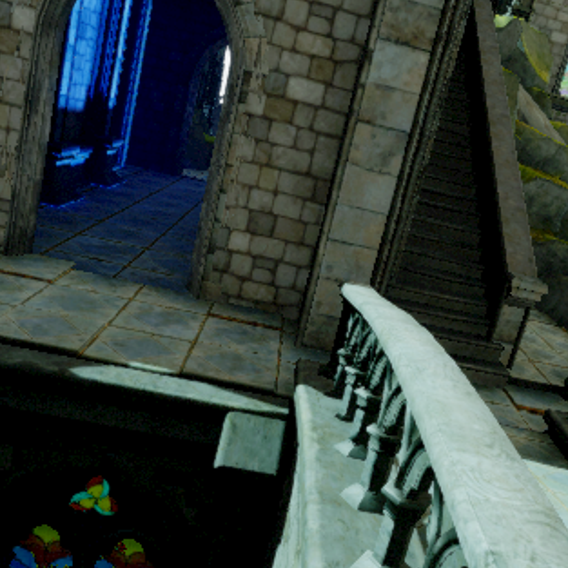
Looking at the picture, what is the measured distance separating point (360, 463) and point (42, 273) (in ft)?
19.4

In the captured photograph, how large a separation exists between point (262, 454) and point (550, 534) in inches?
175

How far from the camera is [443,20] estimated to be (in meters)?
6.69

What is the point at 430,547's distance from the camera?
2.45 m

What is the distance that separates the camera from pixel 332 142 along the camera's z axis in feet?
27.0

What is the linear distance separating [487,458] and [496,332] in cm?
655

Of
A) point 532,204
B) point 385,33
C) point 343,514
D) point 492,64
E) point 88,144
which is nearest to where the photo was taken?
point 343,514

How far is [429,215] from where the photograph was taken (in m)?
9.90

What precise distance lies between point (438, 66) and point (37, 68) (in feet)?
18.2

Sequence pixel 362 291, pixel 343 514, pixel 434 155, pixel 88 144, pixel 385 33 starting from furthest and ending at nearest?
pixel 88 144 > pixel 434 155 > pixel 385 33 > pixel 362 291 > pixel 343 514

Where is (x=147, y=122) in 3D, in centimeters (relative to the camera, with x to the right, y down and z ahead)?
(-433, -531, 1904)

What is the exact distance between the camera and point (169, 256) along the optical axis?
35.0 feet

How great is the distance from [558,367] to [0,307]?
7935 mm

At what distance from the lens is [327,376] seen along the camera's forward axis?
6571 millimetres

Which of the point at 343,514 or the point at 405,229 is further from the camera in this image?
the point at 405,229

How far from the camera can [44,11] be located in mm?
7928

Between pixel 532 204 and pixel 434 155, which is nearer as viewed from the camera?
pixel 434 155

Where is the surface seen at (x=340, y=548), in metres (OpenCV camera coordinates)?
(0.34, 1.50, 3.43)

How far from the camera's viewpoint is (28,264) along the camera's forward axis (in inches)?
346

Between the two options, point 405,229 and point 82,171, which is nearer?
point 405,229

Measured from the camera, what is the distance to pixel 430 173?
10614 mm

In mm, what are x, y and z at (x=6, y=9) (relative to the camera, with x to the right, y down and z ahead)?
(-3665, -3688, 7912)

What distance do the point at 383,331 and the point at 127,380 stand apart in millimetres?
3530
